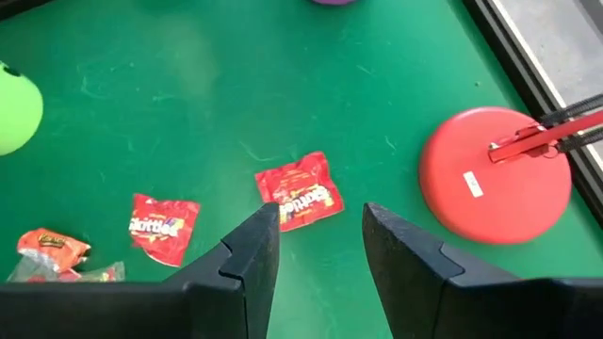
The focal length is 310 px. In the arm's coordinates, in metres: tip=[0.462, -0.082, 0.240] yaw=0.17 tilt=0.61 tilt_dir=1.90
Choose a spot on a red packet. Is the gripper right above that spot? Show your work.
Red packet: pixel (301, 191)
Where the gripper would land: (332, 237)
Error right in the image ~ -0.034 m
Error up in the image ~ 0.049 m
Image right, in the arm's axes = (cos(yaw), sin(yaw)) = (cos(0.17), sin(0.17)) = (0.986, 0.169)
Image up, in the arm's axes = (-sin(yaw), cos(yaw)) = (-0.169, 0.986)
Move = error right * image right + error up * image up = -0.034 * (0.986, 0.169) + 0.049 * (-0.169, 0.986) = (-0.042, 0.043) m
Target = tip + move = (0.462, -0.082) + (-0.042, 0.043) = (0.420, -0.039) m
Distance to move = sqrt((-0.042)**2 + 0.043**2) = 0.060 m
Lined up (within 0.02 m)? 0.060 >= 0.02, so no
